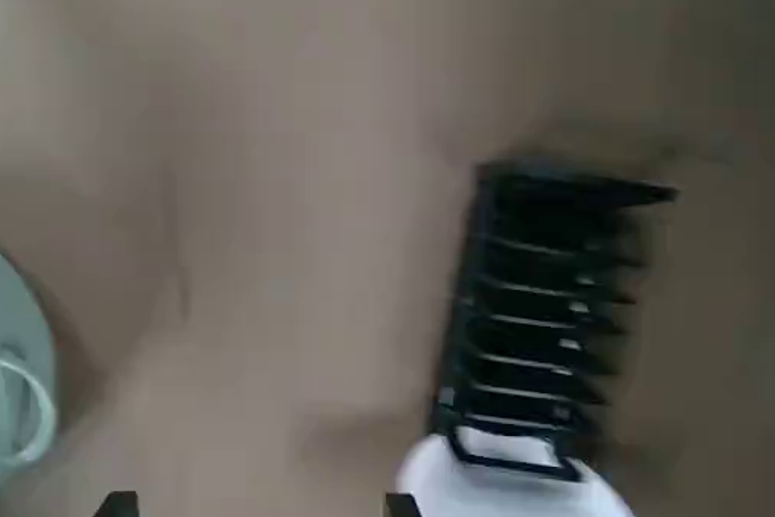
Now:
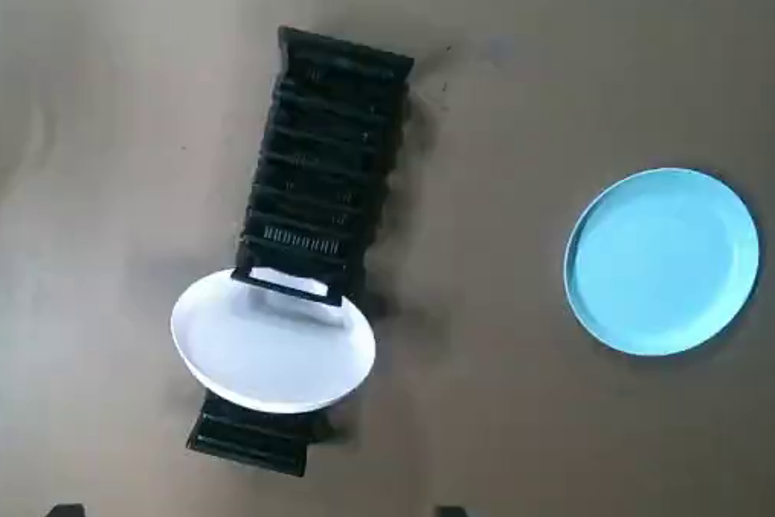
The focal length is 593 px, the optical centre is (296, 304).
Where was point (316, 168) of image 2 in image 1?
[541, 317]
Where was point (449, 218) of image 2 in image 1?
[670, 344]
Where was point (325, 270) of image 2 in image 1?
[552, 430]
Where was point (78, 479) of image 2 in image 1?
out of view
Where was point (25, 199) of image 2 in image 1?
[159, 372]
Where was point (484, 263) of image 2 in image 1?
[711, 389]
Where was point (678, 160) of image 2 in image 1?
out of view
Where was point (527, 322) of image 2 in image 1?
[760, 448]
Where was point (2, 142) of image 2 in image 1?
[126, 308]
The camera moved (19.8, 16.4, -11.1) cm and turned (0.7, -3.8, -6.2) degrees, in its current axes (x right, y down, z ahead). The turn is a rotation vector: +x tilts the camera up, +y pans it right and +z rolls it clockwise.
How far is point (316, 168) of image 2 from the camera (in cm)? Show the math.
Match in image 1: (541, 317)
Lens distortion: small
Corrected for the turn = (541, 317) rotated by (-0.7, 3.8, 6.2) degrees = (585, 354)
Disparity in x = 585 - 316 = 269 px
Pixels from centre = 585 - 296 = 289 px
Depth = (focal length · move right - pixels from centre · move ahead) / disparity = (593 · 19.8 - 289 · (-11.1)) / 269 = (11741.4 - (-3207.9)) / 269 = 14949.3 / 269 = 55.6 cm
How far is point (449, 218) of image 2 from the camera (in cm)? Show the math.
Match in image 1: (670, 344)
Lens distortion: small
Corrected for the turn = (670, 344) rotated by (-0.7, 3.8, 6.2) degrees = (721, 398)
Disparity in x = 721 - 449 = 272 px
Pixels from centre = 721 - 296 = 425 px
Depth = (focal length · move right - pixels from centre · move ahead) / disparity = (593 · 19.8 - 425 · (-11.1)) / 272 = (11741.4 - (-4717.5)) / 272 = 16458.9 / 272 = 60.5 cm
